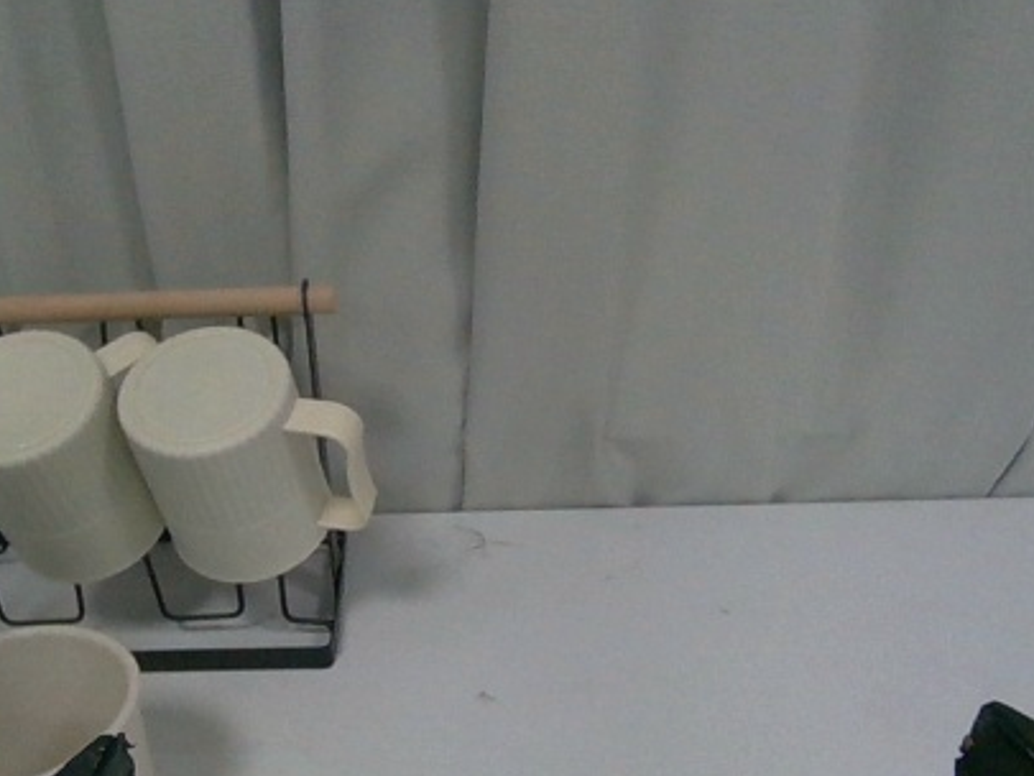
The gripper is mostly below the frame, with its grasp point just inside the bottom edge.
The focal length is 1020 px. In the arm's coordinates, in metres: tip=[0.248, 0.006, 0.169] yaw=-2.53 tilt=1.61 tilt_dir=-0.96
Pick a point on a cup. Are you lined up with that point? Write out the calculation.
Cup: at (21, 417)
Going straight down, the gripper lands: below the picture
Gap right in the picture ≈ -0.178 m
Gap up in the picture ≈ 0.313 m
Picture right, in the arm's axes = (cos(yaw), sin(yaw)) = (cos(-2.53), sin(-2.53)) = (-0.819, -0.574)
Picture up, in the arm's axes = (-sin(yaw), cos(yaw)) = (0.574, -0.819)
Move = gap right * picture right + gap up * picture up = -0.178 * (-0.819, -0.574) + 0.313 * (0.574, -0.819) = (0.325, -0.154) m
Goal = tip + move = (0.248, 0.006) + (0.325, -0.154) = (0.573, -0.148) m
Length of the move = sqrt(0.325^2 + (-0.154)^2) = 0.360 m
Lined up (within 0.02 m)? 0.360 >= 0.02, so no
